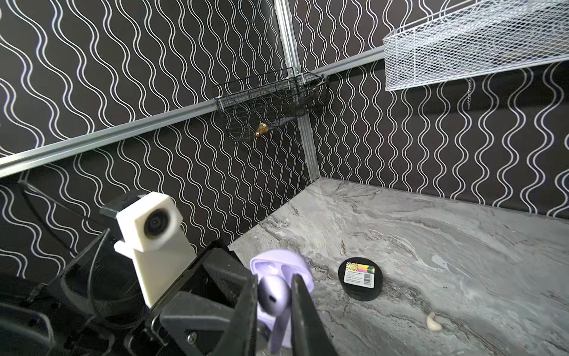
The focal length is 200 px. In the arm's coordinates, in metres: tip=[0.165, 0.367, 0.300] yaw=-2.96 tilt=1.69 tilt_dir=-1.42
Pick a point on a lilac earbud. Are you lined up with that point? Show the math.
Lilac earbud: pixel (272, 296)
Going straight down, the gripper lands at: (277, 287)
Gap right in the picture ≈ -0.002 m
Gap up in the picture ≈ -0.009 m
Picture right, in the arm's axes = (cos(yaw), sin(yaw)) = (cos(-2.96), sin(-2.96)) = (-0.984, -0.181)
Picture up, in the arm's axes = (-sin(yaw), cos(yaw)) = (0.181, -0.984)
Move = gap right · picture right + gap up · picture up = -0.002 · (-0.984, -0.181) + (-0.009) · (0.181, -0.984) = (0.000, 0.009) m
Target = tip + move = (0.165, 0.367) + (0.000, 0.009) = (0.165, 0.376) m
Length of the move = √(0.000² + 0.009²) = 0.009 m
Lined up (within 0.02 m)? 0.009 < 0.02, so yes
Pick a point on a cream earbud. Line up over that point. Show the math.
Cream earbud: pixel (434, 326)
Going straight down, the gripper lands at: (277, 287)
Gap right in the picture ≈ 0.174 m
Gap up in the picture ≈ 0.144 m (measured parallel to the ground, though from here the point appears below the landing spot)
Picture right, in the arm's axes = (cos(yaw), sin(yaw)) = (cos(-2.96), sin(-2.96)) = (-0.984, -0.181)
Picture up, in the arm's axes = (-sin(yaw), cos(yaw)) = (0.181, -0.984)
Move = gap right · picture right + gap up · picture up = 0.174 · (-0.984, -0.181) + 0.144 · (0.181, -0.984) = (-0.145, -0.173) m
Target = tip + move = (0.165, 0.367) + (-0.145, -0.173) = (0.020, 0.194) m
Length of the move = √((-0.145)² + (-0.173)²) = 0.226 m
Already lined up (within 0.02 m)? 0.226 ≥ 0.02, so no
